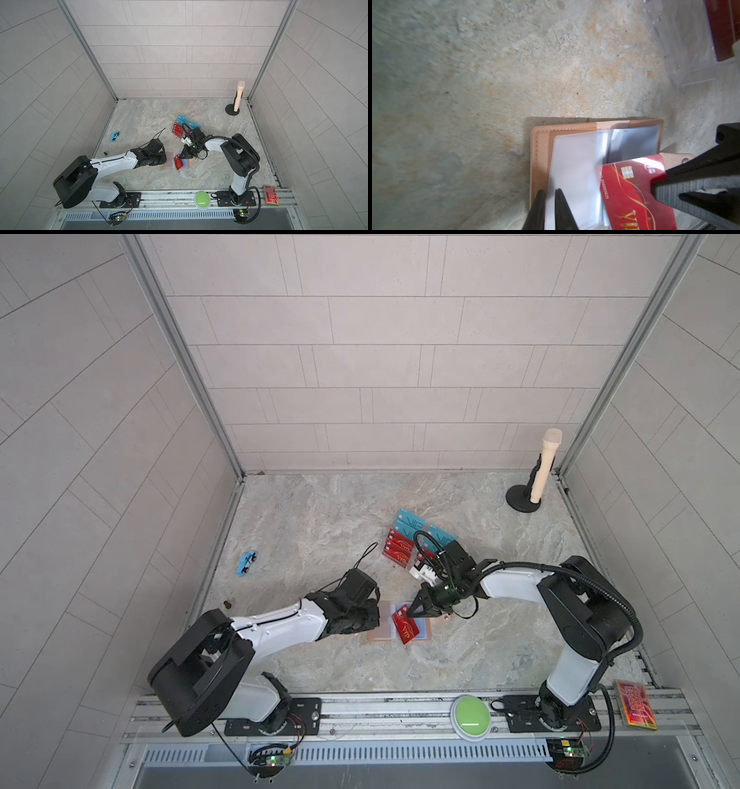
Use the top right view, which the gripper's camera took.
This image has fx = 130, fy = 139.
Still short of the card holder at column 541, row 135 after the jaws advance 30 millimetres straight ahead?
No.
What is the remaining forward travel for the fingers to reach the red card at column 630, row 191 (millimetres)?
The gripper's remaining advance to be level with the red card at column 630, row 191 is 14 millimetres.
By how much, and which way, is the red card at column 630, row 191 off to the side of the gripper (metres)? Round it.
The lateral move that lines the hand up with the red card at column 630, row 191 is 0.07 metres to the right.
